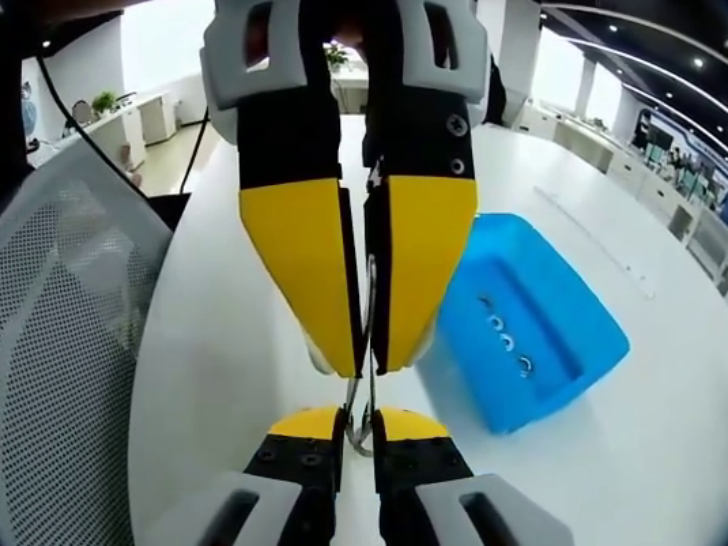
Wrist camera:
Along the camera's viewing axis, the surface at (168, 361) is 16 cm out.
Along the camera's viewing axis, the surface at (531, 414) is 11 cm out.
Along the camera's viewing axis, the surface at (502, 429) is 14 cm out.
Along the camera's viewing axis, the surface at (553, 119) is 220 cm out.
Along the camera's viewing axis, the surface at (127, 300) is 20 cm out.
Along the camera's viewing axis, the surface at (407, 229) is 6 cm out.
